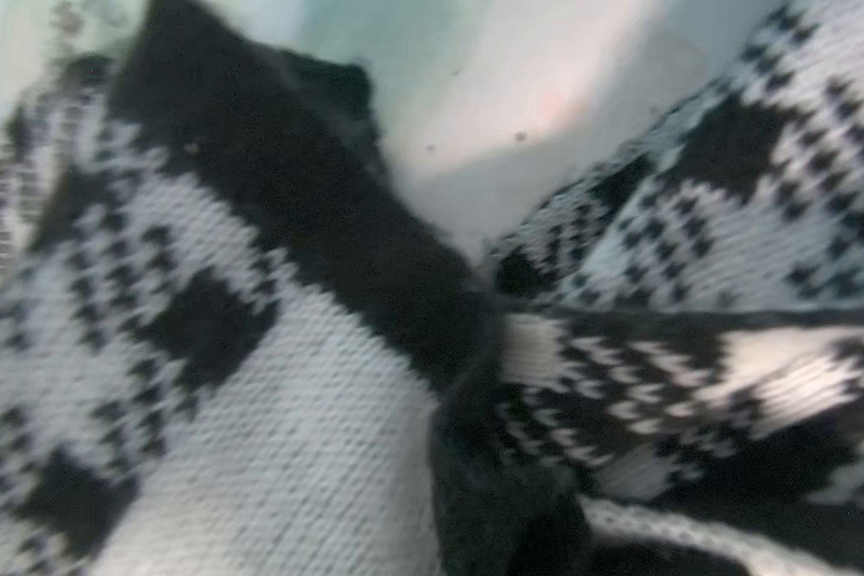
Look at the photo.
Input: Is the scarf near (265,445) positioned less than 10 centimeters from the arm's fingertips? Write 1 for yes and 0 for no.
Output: 1
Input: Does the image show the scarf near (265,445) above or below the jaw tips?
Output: above
